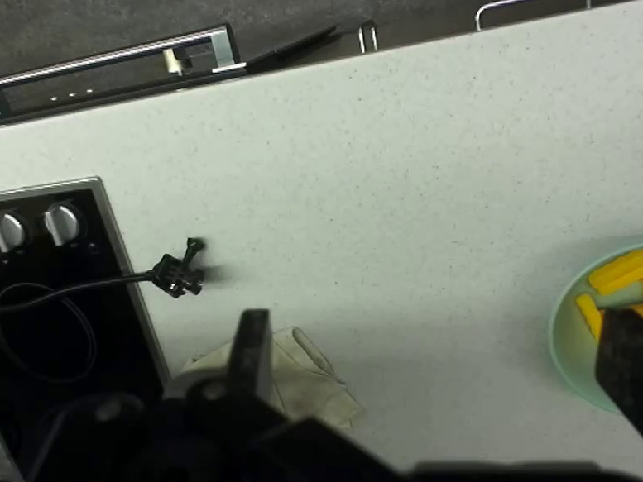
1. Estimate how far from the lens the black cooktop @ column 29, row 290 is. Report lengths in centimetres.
roughly 72.8 centimetres
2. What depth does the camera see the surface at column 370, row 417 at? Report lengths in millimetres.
roughly 688 millimetres
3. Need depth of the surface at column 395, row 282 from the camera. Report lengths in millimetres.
roughly 616 millimetres
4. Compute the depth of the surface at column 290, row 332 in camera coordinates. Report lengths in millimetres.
roughly 659 millimetres
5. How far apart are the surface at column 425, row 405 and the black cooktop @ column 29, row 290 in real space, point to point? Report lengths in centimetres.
roughly 48.6 centimetres
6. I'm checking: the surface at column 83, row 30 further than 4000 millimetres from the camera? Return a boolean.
false
